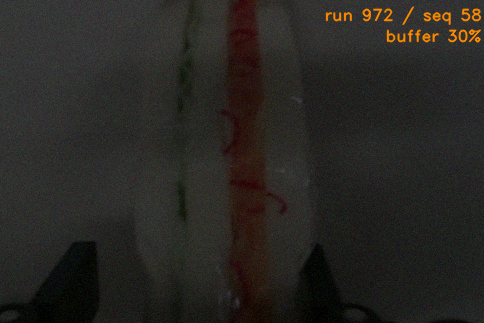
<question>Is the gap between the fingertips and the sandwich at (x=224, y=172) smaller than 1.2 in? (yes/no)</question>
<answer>No.</answer>
